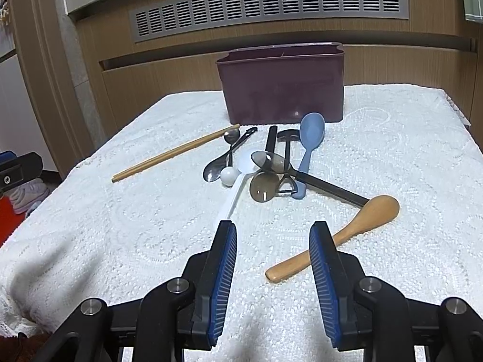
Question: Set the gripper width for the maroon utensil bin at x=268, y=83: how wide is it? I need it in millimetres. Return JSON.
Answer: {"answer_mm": 180}

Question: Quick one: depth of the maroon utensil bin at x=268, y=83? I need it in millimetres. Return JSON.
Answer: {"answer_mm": 417}

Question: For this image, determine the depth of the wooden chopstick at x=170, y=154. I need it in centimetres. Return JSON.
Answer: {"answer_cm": 39.8}

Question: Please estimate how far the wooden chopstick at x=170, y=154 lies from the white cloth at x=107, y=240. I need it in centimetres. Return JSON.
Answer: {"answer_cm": 16.4}

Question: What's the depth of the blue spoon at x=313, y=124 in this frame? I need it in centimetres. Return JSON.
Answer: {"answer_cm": 39.3}

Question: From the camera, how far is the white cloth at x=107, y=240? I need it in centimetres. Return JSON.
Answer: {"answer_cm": 26.4}

